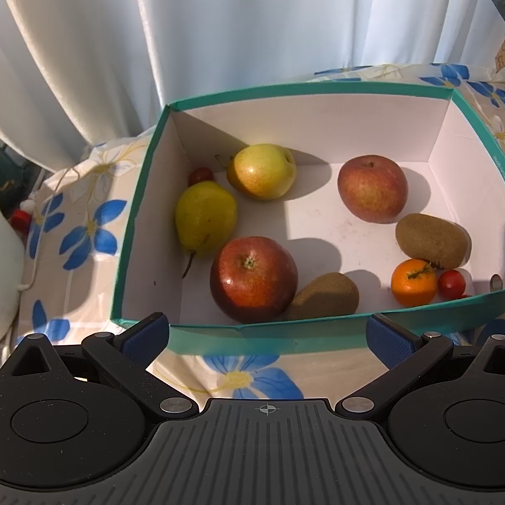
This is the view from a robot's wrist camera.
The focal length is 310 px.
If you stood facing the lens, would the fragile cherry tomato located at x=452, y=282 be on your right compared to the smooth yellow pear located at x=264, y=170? no
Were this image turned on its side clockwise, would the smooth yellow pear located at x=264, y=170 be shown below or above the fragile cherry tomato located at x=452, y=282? above
